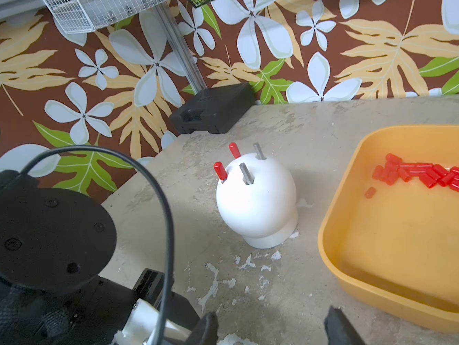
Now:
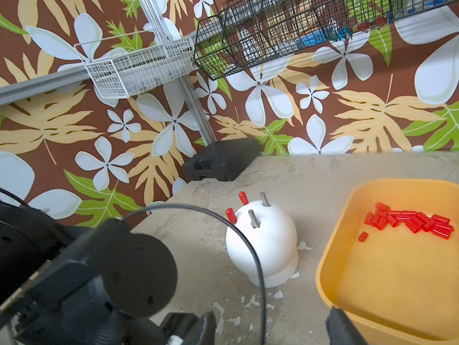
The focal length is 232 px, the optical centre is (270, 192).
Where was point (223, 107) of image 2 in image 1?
[211, 47]
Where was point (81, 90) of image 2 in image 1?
[38, 23]
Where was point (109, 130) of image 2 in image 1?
[81, 74]
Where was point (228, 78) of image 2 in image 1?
[214, 7]
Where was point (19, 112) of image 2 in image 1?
out of view
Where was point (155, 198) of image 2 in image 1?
[143, 154]
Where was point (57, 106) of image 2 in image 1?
[11, 43]
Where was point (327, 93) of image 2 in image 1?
[333, 23]
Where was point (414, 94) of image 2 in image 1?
[438, 21]
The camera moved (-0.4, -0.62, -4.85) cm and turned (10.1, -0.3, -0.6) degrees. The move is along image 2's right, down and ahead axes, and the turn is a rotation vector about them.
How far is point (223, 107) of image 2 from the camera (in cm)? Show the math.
Match in image 1: (211, 47)
Lens distortion: small, but non-square pixels can throw off triangulation
Estimated depth ≈ 85.9 cm
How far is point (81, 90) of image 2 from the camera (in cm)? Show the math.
Match in image 1: (38, 23)
Lens distortion: small, but non-square pixels can throw off triangulation
Estimated depth ≈ 63.4 cm
